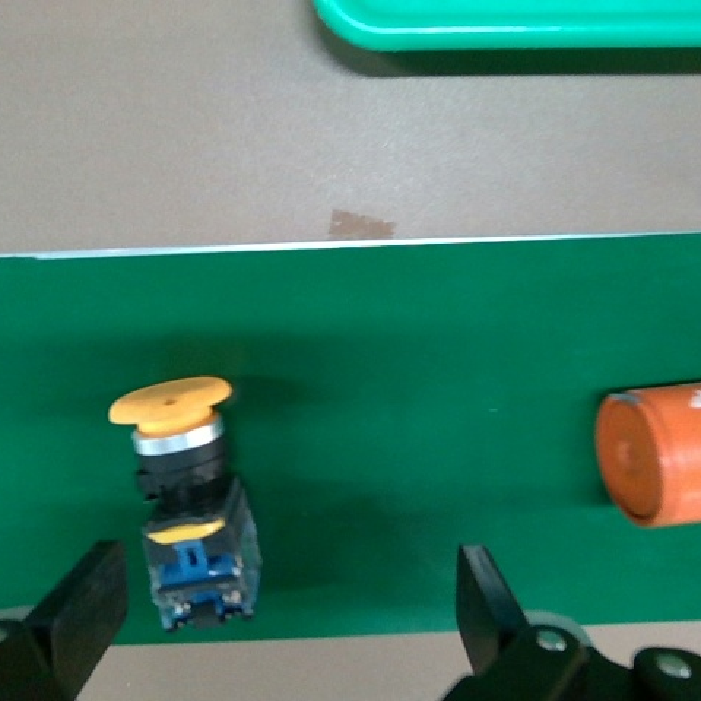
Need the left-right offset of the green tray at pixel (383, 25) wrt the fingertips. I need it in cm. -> 3.1 to the right
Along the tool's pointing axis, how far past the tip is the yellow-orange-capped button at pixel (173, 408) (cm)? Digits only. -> 2.1
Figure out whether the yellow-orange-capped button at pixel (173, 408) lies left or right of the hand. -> left
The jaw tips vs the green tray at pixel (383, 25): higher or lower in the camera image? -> lower
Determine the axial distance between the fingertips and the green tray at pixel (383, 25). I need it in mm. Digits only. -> 80
